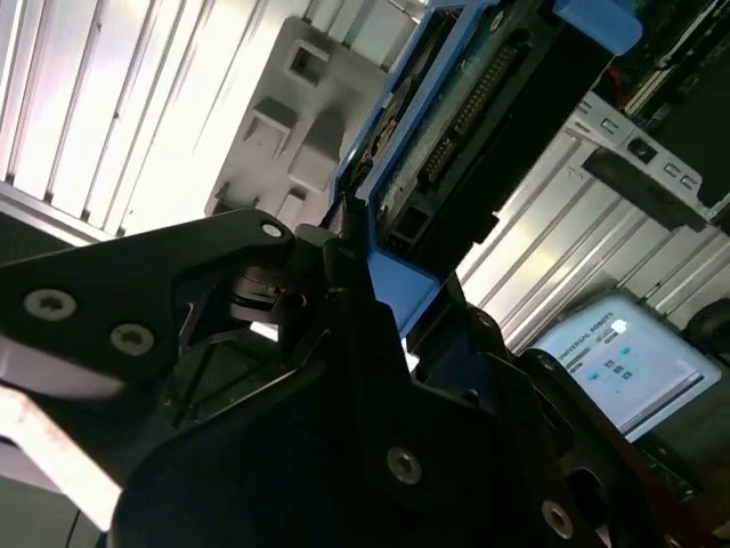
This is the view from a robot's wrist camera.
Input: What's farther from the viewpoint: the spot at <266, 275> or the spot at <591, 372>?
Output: the spot at <591, 372>
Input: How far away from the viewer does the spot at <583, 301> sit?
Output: ~21.2 inches
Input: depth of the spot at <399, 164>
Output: ~5.7 inches
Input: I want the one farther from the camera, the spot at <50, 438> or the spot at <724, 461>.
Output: the spot at <724, 461>
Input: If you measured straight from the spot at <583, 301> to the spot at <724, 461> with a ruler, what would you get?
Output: ~75.2 inches
